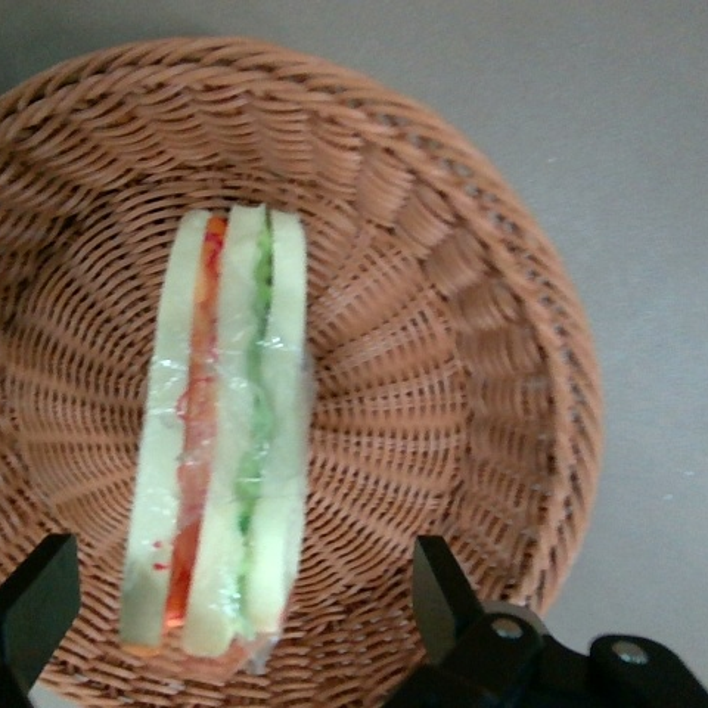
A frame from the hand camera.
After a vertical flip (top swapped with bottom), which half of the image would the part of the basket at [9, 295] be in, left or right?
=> Left
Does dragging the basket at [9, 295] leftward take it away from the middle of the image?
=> Yes
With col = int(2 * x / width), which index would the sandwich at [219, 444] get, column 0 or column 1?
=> Column 0
